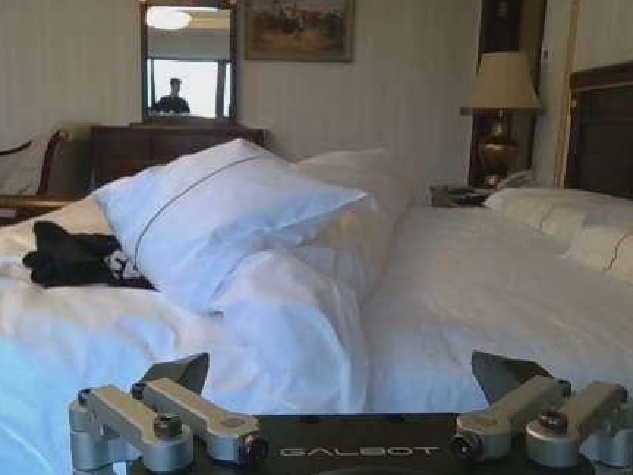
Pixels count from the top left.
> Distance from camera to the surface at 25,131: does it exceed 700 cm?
No
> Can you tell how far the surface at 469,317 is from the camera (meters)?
1.066 m
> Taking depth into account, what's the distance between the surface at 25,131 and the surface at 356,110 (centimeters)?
247.7 cm
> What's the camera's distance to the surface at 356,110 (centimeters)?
431.0 cm
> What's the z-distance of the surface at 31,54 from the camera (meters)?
4.172 m
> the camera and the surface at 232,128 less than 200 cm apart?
No
